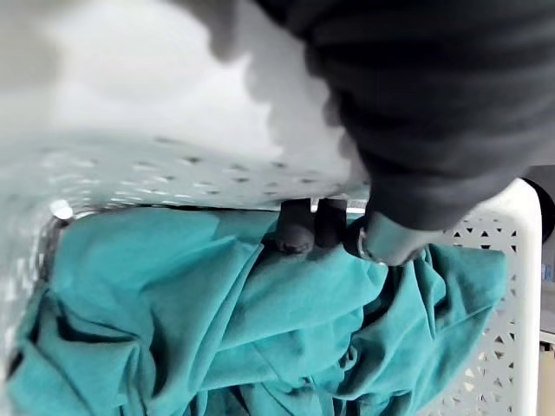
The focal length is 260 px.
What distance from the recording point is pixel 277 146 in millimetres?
70

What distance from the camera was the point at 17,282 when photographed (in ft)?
0.333

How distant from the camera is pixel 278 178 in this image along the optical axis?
8.9 centimetres

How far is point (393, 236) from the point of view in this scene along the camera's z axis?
82 mm

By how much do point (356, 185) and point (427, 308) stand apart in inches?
4.30

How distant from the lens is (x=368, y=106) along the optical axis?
0.052 meters

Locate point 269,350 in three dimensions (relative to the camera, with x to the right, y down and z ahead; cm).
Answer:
(-0.7, 6.8, 13.2)

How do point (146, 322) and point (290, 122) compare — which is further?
point (146, 322)

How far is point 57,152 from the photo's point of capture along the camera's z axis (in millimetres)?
70

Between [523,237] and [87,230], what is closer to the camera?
[87,230]

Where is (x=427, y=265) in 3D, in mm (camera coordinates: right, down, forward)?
(92, 31, 167)

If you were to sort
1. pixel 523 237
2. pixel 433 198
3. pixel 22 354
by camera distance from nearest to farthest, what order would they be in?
pixel 433 198, pixel 22 354, pixel 523 237

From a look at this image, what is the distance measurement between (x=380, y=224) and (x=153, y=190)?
8.4 cm

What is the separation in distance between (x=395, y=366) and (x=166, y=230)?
5.80 inches

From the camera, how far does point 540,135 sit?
1.99 inches

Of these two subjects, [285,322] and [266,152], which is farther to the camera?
[285,322]

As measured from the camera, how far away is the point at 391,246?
87 millimetres

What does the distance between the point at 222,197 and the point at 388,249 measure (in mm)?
67

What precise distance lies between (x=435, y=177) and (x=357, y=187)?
4.4 cm

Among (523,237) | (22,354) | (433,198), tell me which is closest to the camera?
(433,198)

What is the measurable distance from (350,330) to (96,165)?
13.8cm

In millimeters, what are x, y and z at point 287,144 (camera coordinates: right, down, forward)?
(1, -19, 70)

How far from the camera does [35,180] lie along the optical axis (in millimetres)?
84
